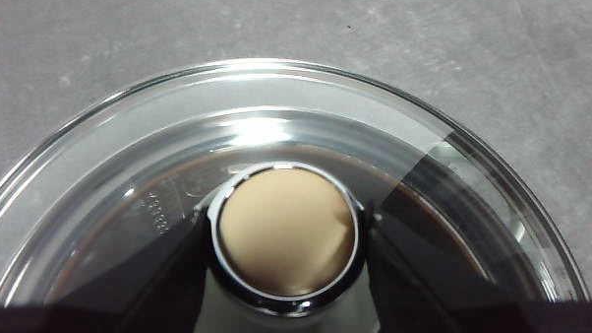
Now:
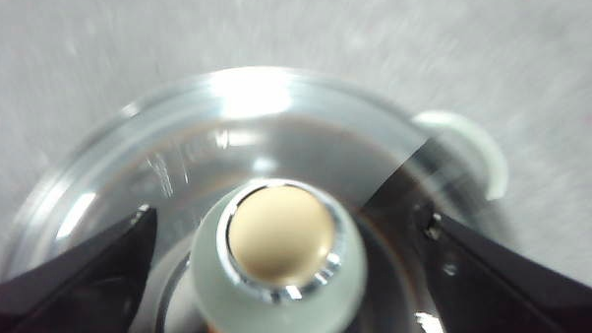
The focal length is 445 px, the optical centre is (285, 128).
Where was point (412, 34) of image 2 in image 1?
[417, 57]
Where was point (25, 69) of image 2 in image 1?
[16, 102]
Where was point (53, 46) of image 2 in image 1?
[46, 78]
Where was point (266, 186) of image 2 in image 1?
moved
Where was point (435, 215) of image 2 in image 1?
on the gripper
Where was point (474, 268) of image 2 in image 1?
on the gripper
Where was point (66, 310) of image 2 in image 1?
on the gripper
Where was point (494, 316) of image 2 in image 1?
on the gripper
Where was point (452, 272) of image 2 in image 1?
on the gripper
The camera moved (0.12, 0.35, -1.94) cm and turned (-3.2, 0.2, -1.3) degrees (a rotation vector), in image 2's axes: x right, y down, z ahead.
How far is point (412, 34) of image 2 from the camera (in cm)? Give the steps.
In image 1: (417, 57)
Lens distortion: small
Without the rotation = (417, 57) rotated by (3.2, -0.2, 1.3) degrees = (419, 34)
Shift in x = 419 − 412 = 7 px, too small to triangulate
Depth ≈ 48.2 cm
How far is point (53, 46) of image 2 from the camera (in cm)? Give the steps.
In image 1: (46, 78)
Lens distortion: small
Without the rotation = (46, 78) rotated by (3.2, -0.2, 1.3) degrees = (44, 47)
Shift in x = 44 − 53 = -9 px, too small to triangulate
Depth ≈ 44.6 cm
